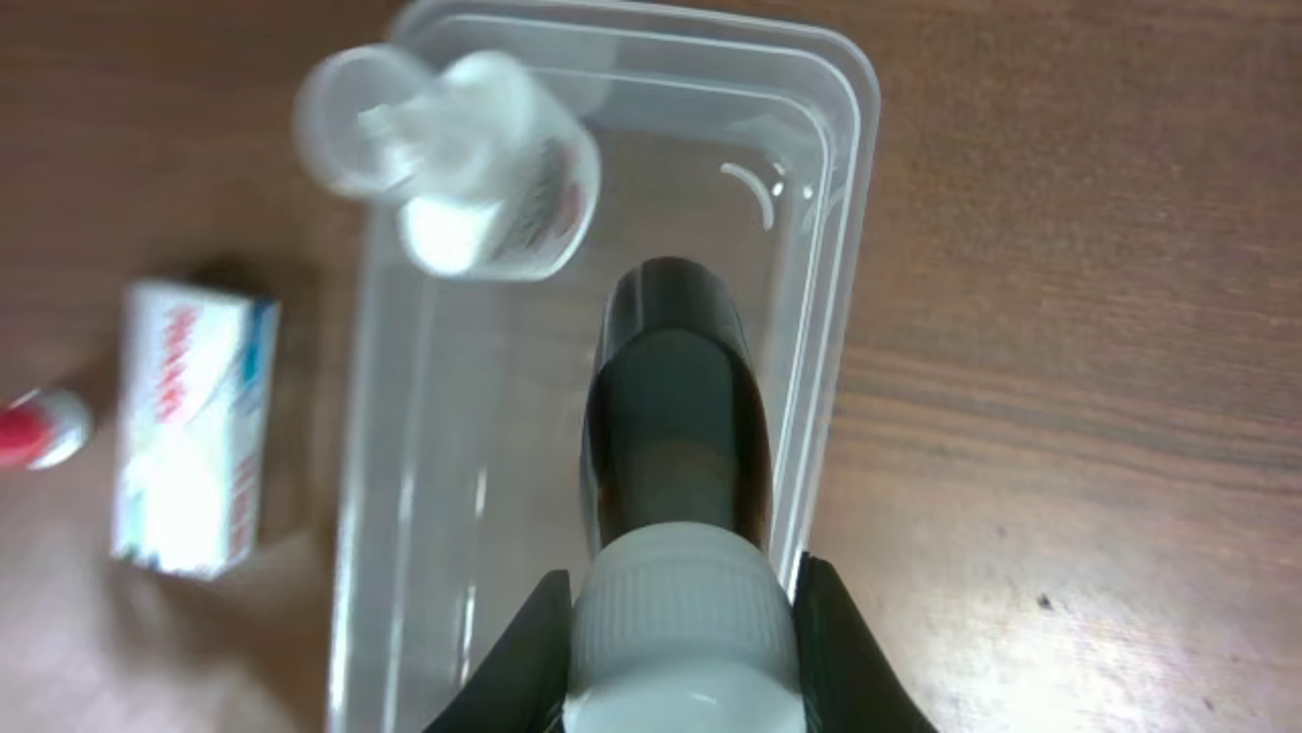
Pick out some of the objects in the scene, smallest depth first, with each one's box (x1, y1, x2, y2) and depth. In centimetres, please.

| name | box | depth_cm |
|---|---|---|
| white pump bottle | [297, 45, 600, 281] | 16.2 |
| clear plastic bin | [330, 0, 879, 733] | 26.8 |
| white box | [112, 281, 279, 578] | 27.6 |

